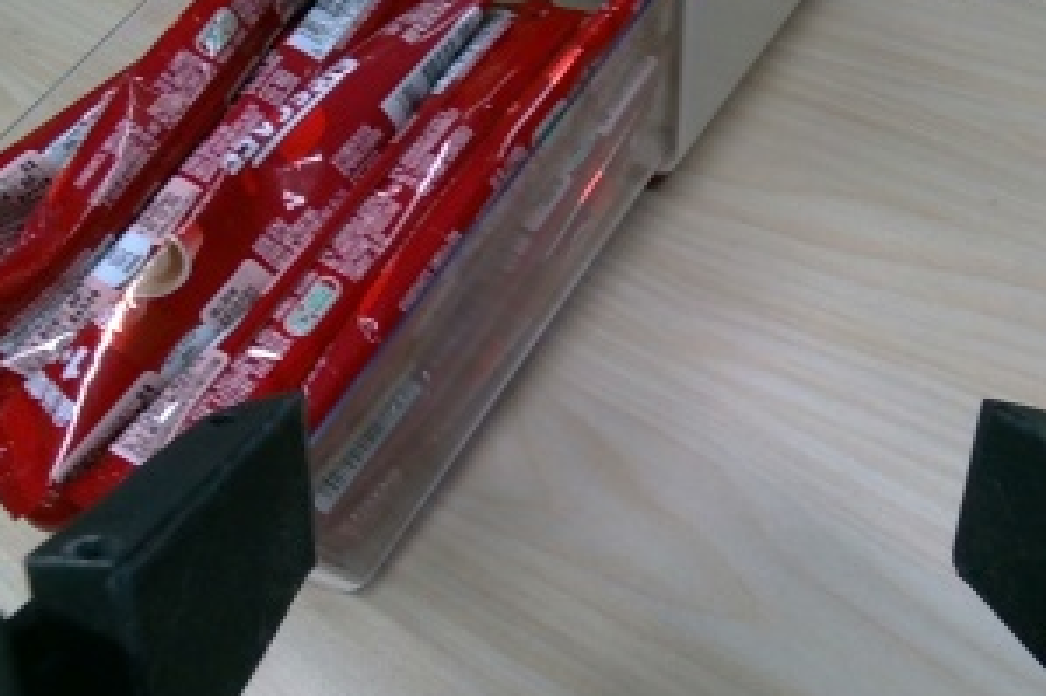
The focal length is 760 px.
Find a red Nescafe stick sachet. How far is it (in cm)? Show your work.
Position in the image: (166, 106)
Edge pixels: (92, 127), (156, 186)
Size in pixels = √((156 − 92)² + (186 − 127)²) = 87 px
True size ≈ 1.9 cm
Distance = focal length × true size / size in pixels = 760 × 1.9 / 87 = 16.6 cm
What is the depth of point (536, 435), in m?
0.202
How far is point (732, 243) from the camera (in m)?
0.231
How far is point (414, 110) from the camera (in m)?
0.171
